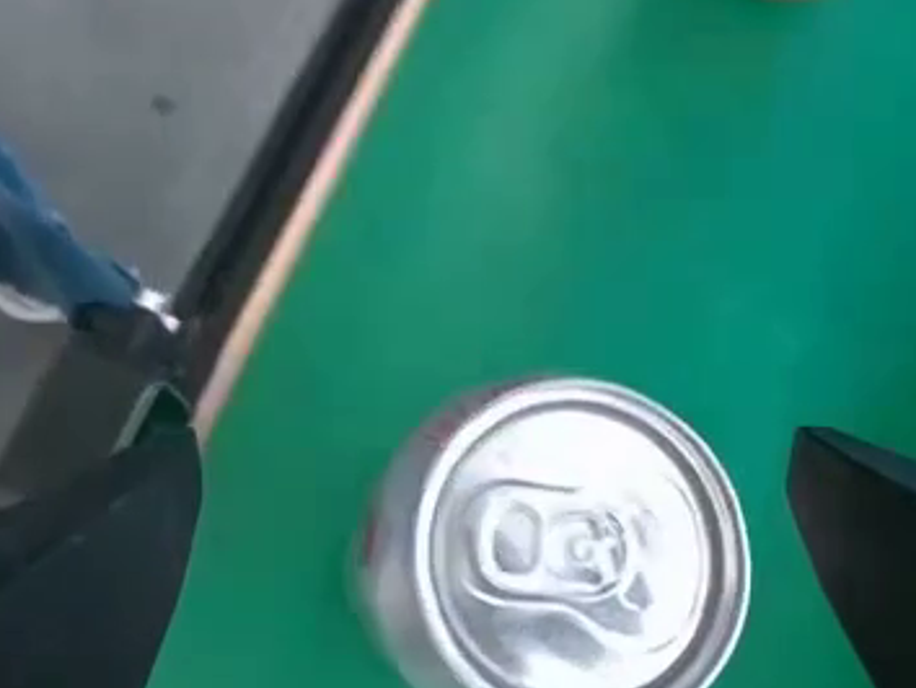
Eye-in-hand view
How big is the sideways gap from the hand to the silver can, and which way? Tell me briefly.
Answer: It comes to 7 mm right.
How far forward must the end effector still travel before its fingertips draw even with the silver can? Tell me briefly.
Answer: 12 mm forward.
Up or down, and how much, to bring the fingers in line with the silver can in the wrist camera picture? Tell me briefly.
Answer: About 20 mm down.
